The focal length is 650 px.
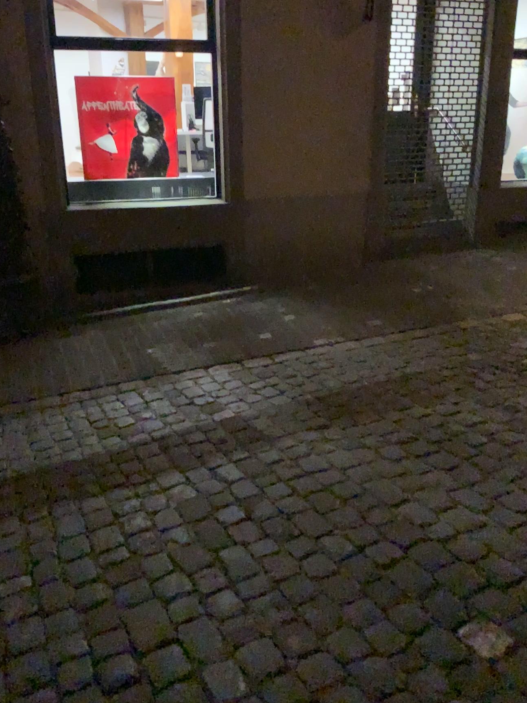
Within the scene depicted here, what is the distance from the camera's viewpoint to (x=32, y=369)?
4.69 m

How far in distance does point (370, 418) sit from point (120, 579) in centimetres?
168

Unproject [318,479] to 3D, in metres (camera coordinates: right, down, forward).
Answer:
(0.25, 0.57, 2.90)

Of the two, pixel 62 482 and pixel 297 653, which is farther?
pixel 62 482

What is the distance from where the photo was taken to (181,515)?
2695mm

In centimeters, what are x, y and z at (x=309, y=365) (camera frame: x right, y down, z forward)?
(31, 10, 439)

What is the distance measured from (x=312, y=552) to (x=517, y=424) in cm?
145

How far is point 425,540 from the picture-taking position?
2381mm

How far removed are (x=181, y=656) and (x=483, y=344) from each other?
3.25 meters

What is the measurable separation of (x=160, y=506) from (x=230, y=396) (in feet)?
4.19

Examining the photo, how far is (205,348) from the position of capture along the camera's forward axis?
16.1 ft

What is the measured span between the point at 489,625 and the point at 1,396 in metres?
3.37

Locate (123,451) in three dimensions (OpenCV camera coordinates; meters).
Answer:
(-0.72, 0.52, 3.36)

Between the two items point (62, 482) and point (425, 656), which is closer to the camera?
point (425, 656)

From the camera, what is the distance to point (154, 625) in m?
2.06

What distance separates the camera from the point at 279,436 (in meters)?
3.38

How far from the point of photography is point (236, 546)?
96.5 inches

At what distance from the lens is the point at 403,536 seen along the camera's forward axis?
2.41m

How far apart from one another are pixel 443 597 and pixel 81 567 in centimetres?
128

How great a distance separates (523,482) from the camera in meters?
2.69
